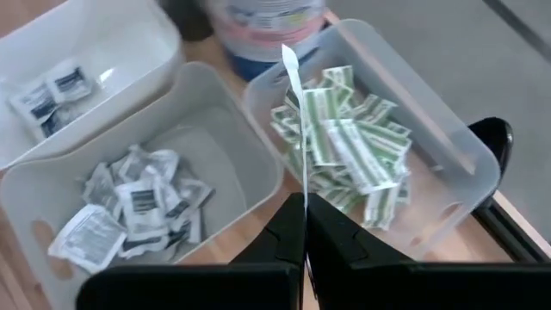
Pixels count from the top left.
**Question:** The green-and-white strip at pixel x=372, y=177 is the destination. Which way should the white packet at pixel x=87, y=244 be pushed: left or right?
a: right b: left
**Answer:** a: right

**Question:** Which way does the green-and-white strip at pixel x=372, y=177 have to go in the picture to reach the white packet at pixel x=87, y=244? Up or down?
a: down b: up
**Answer:** a: down

**Question:** Does the white packet at pixel x=87, y=244 span more than 20 mm in width?
a: No b: Yes
**Answer:** b: Yes

